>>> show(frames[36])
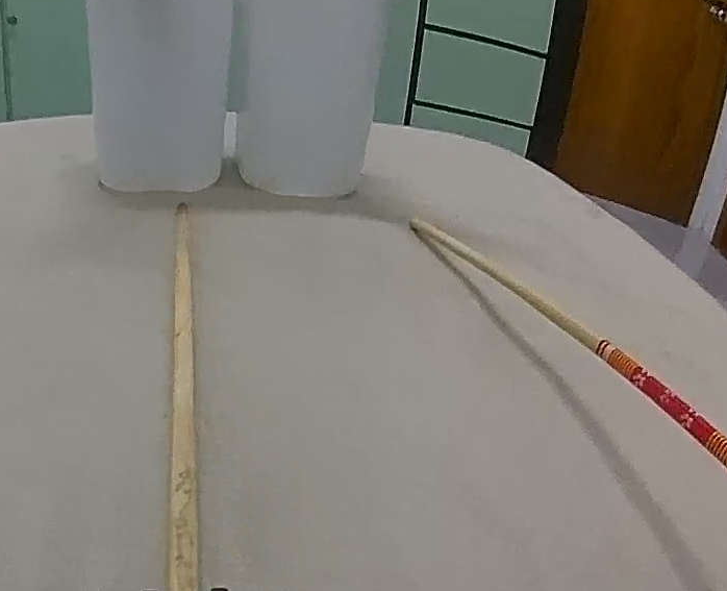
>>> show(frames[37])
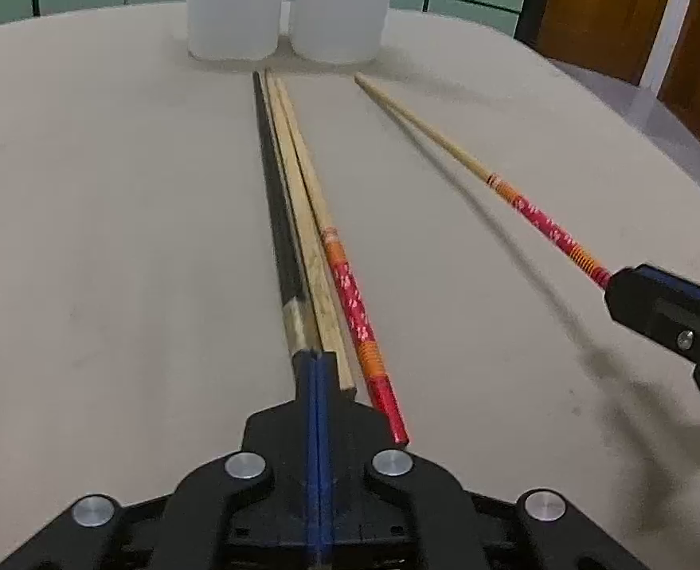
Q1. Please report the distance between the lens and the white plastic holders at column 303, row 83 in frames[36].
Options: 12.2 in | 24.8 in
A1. 12.2 in

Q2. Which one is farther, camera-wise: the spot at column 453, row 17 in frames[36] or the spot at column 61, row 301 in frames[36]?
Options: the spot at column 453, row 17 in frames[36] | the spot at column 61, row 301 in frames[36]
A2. the spot at column 453, row 17 in frames[36]

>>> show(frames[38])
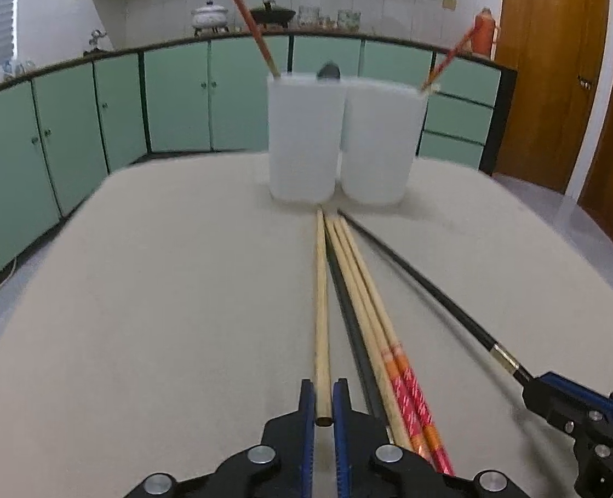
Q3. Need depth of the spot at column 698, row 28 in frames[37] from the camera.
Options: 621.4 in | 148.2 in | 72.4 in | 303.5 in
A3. 72.4 in

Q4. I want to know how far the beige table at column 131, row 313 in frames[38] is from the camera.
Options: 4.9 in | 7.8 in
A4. 7.8 in

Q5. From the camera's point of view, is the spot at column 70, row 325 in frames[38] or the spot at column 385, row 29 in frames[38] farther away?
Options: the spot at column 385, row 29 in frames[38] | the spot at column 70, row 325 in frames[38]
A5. the spot at column 385, row 29 in frames[38]

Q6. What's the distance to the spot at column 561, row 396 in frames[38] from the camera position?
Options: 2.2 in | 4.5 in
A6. 4.5 in

